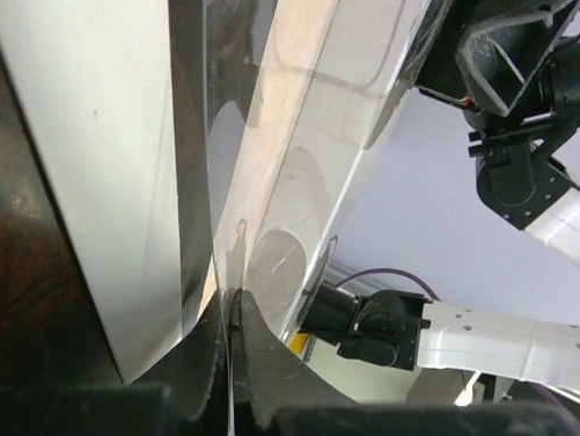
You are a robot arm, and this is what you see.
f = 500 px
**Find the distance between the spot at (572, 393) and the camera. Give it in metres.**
~0.532m

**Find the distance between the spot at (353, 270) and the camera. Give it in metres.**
~0.995m

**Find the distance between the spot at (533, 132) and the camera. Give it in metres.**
~0.444m

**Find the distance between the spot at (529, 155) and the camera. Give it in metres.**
~0.442m

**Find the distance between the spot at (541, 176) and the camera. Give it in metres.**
~0.447m

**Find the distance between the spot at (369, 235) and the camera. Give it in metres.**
~0.928m

